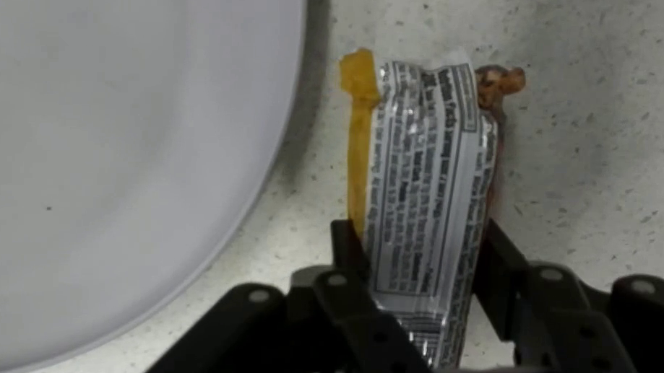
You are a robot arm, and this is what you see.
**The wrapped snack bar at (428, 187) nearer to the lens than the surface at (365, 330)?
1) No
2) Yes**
1)

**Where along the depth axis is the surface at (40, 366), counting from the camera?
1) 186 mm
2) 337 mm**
1)

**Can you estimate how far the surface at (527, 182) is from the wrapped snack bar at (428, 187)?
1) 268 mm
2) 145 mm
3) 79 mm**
3)

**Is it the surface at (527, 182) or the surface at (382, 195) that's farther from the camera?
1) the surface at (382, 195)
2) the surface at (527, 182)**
2)

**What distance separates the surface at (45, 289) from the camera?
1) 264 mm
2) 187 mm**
2)

